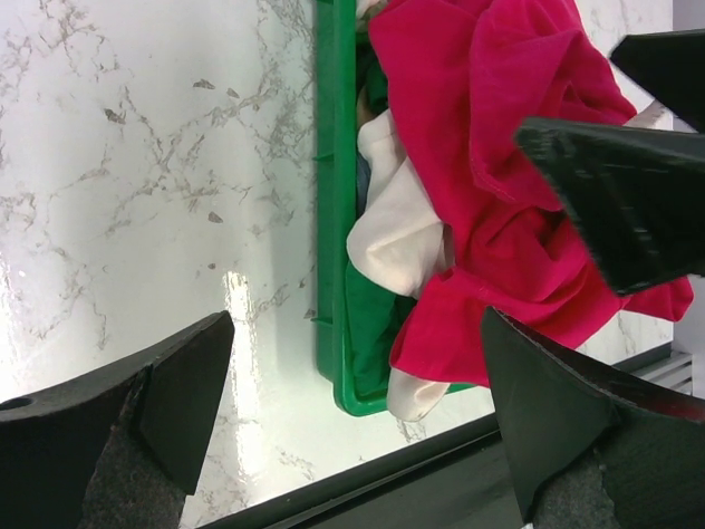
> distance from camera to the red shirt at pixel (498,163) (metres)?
0.219m.
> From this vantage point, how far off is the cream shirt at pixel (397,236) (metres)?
Roughly 0.256m from the viewpoint.
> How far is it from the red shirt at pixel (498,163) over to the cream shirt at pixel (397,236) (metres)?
I get 0.069m.
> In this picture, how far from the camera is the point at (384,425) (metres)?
Estimated at 0.393m.
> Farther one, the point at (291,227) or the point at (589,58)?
The point at (291,227) sits farther back.
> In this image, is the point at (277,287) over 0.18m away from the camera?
yes
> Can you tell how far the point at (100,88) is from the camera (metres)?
0.267m.
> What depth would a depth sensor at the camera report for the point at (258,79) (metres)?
That's 0.320m.
